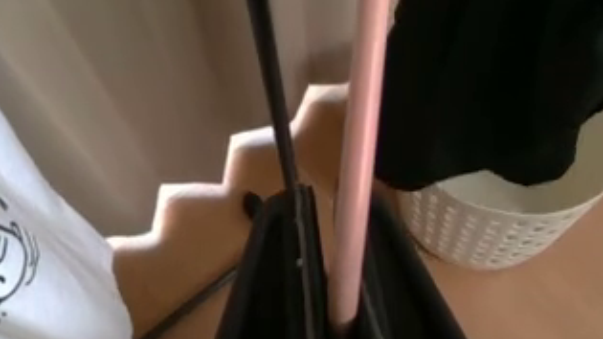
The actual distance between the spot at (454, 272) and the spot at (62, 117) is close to 77.2 cm.
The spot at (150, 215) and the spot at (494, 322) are 70.6 cm apart.
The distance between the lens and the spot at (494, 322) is 114.3 cm.
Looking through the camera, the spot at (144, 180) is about 115.8 cm away.
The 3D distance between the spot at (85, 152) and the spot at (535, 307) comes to 85.4 cm.
